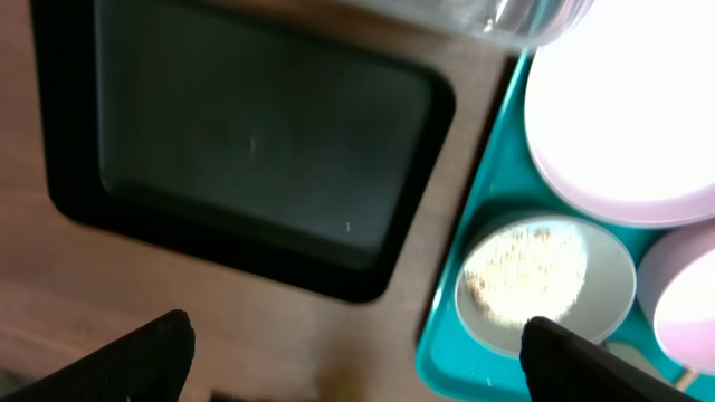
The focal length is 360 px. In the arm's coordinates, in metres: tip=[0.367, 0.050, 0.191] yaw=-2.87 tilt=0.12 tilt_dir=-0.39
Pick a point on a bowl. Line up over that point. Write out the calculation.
Bowl: pixel (676, 273)
Spot straight below the gripper: (382, 151)
Gap right in the image ≈ 0.199 m
Gap up in the image ≈ -0.064 m
Image right, in the arm's axes = (cos(yaw), sin(yaw)) = (cos(-2.87), sin(-2.87)) = (-0.963, -0.268)
Image up, in the arm's axes = (-sin(yaw), cos(yaw)) = (0.268, -0.963)
Move = gap right × image right + gap up × image up = 0.199 × (-0.963, -0.268) + (-0.064) × (0.268, -0.963) = (-0.209, 0.008) m
New position = tip + move = (0.367, 0.050) + (-0.209, 0.008) = (0.158, 0.058) m
Distance to move = √((-0.209)² + 0.008²) = 0.209 m
Lined up to begin with (within 0.02 m)? 0.209 ≥ 0.02, so no
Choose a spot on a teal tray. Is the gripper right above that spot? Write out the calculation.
Teal tray: pixel (470, 374)
Spot straight below the gripper: (382, 151)
Gap right in the image ≈ 0.094 m
Gap up in the image ≈ -0.221 m
Image right, in the arm's axes = (cos(yaw), sin(yaw)) = (cos(-2.87), sin(-2.87)) = (-0.963, -0.268)
Image up, in the arm's axes = (-sin(yaw), cos(yaw)) = (0.268, -0.963)
Move = gap right × image right + gap up × image up = 0.094 × (-0.963, -0.268) + (-0.221) × (0.268, -0.963) = (-0.150, 0.188) m
New position = tip + move = (0.367, 0.050) + (-0.150, 0.188) = (0.217, 0.238) m
Distance to move = √((-0.150)² + 0.188²) = 0.241 m
Lined up (within 0.02 m)? 0.241 ≥ 0.02, so no
